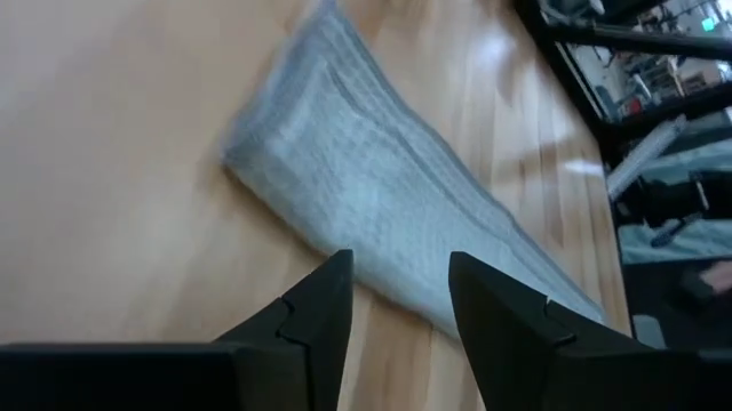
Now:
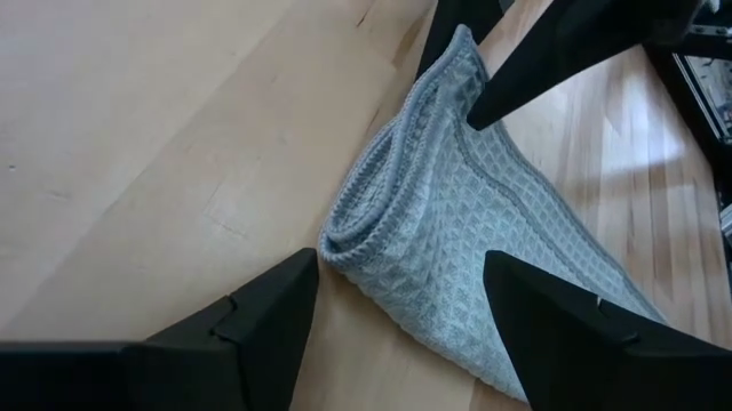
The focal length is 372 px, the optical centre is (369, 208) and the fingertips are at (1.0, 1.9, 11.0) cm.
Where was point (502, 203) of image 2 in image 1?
[390, 144]
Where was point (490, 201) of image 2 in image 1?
[377, 141]
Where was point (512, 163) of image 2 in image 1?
[401, 113]
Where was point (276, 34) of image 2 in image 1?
out of view
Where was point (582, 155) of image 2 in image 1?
[476, 126]
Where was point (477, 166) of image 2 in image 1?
[362, 110]
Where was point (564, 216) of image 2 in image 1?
[453, 164]
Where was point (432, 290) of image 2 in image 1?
[321, 200]
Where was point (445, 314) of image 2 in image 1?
[335, 222]
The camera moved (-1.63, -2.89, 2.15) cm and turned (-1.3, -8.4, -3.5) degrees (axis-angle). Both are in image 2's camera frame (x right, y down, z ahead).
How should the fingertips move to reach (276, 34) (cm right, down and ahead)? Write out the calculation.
Same point in image 1: out of view, so can't triangulate
Estimated depth: about 11.0 cm
Right of the camera = (x - centre x) * depth / focal length = (276 - 369) * 11.0 / 372 = -2.8 cm
Down from the camera = (y - centre y) * depth / focal length = (34 - 208) * 11.0 / 372 = -5.1 cm
From the fingertips = (right, down, depth) - fingertips = (-2.8, -5.1, 11.0) - (1.0, 1.9, 11.0) = (-3.8, -7.0, 0.0) cm
Between the fingers? no
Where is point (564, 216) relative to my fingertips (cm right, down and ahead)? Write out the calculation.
Same point in image 1: (453, 164)
Lens distortion: small
Without the rotation = (453, 164) rotated by (1.3, 8.4, 3.5) degrees = (516, 160)
Shift in y = 160 - 216 = -56 px
Pixels from centre = 160 - 208 = -48 px
Depth = (focal length * move down - pixels from centre * move ahead) / shift = (372 * (-2.89) - (-48) * 2.15) / (-56) = (-1075.08 - (-103.2)) / (-56) = -971.88 / (-56) = 17.4 cm
Right of the camera = (x - centre x) * depth / focal length = (564 - 369) * 17.4 / 372 = 9.1 cm
Down from the camera = (y - centre y) * depth / focal length = (216 - 208) * 17.4 / 372 = 0.4 cm
From the fingertips = (right, down, depth) - fingertips = (9.1, 0.4, 17.4) - (1.0, 1.9, 11.0) = (8.1, -1.5, 6.4) cm
Between the fingers? no
